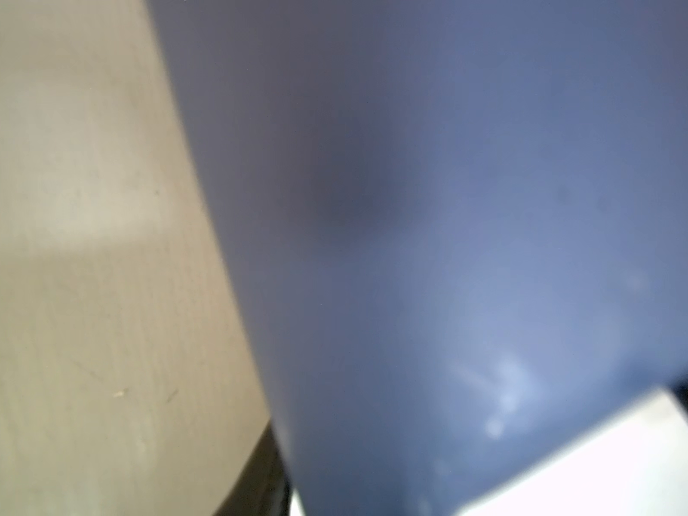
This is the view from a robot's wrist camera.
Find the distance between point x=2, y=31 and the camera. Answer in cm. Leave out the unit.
6.5

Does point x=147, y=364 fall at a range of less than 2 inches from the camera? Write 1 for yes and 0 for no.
0

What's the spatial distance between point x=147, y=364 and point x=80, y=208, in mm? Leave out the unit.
44

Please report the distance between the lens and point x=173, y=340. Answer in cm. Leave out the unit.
8.3

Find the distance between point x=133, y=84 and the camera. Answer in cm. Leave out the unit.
7.5

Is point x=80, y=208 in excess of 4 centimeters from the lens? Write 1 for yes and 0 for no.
1

